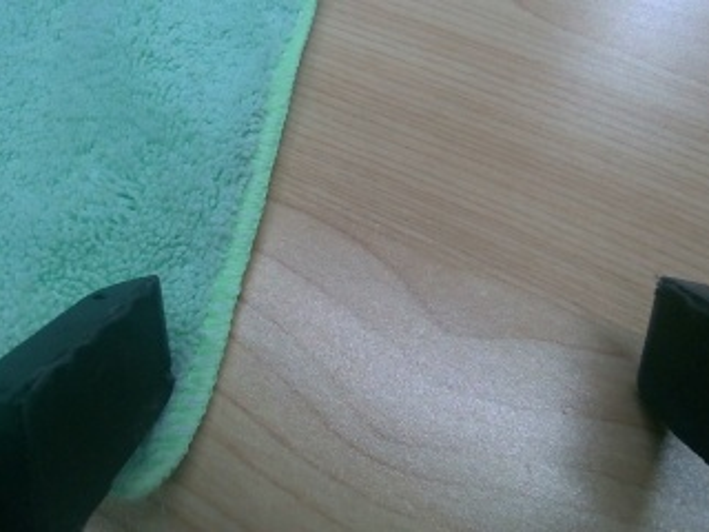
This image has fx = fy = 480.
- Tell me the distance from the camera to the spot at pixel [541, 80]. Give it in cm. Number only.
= 13.2
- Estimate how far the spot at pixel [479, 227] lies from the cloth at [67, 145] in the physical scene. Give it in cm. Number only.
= 9.7
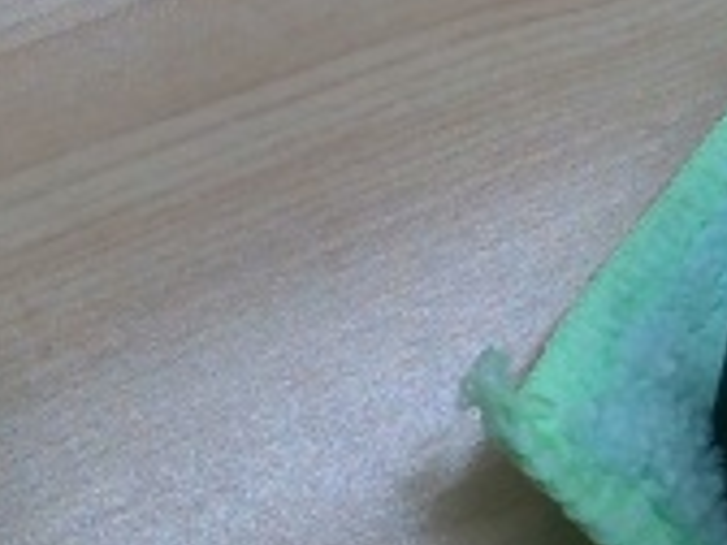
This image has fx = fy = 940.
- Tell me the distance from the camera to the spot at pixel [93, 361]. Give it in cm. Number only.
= 10.0
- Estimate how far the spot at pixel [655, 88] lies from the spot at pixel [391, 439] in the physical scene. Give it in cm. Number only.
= 6.1
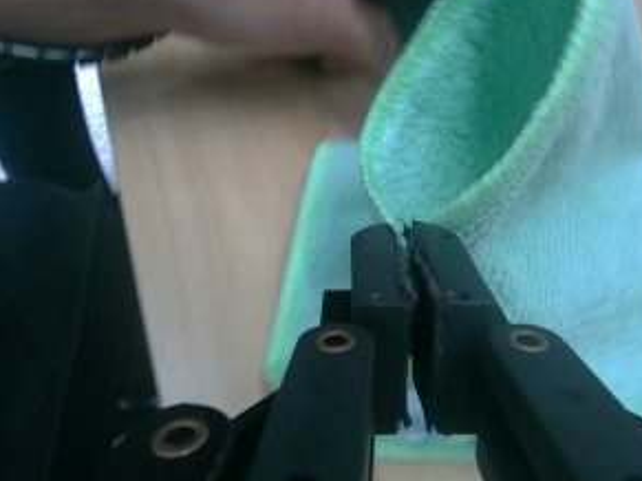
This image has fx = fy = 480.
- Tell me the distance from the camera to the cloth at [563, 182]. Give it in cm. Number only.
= 17.8
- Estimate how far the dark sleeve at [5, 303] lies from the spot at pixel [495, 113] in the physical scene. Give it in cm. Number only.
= 22.0
